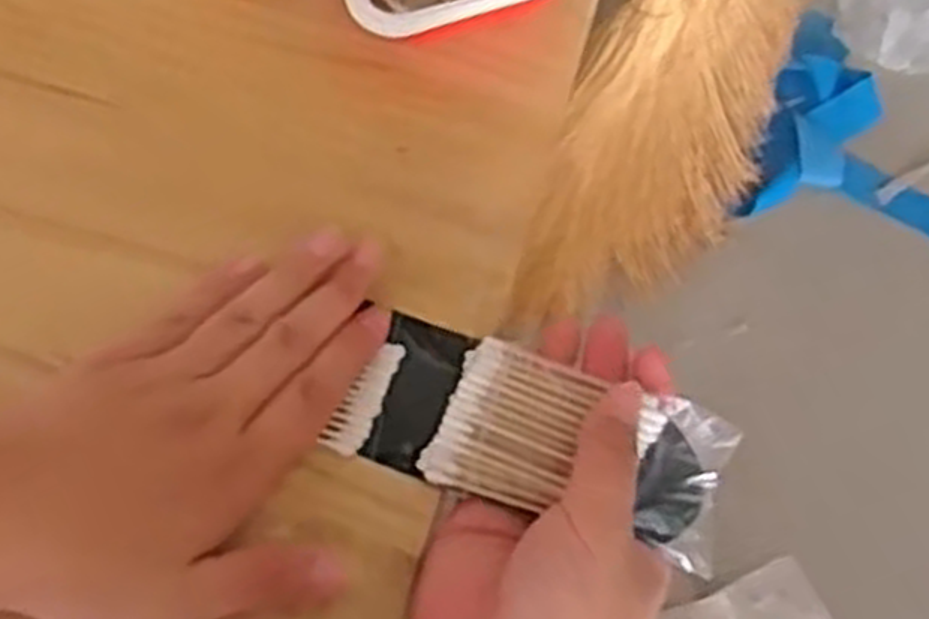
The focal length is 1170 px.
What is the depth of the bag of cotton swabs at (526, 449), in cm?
44.6
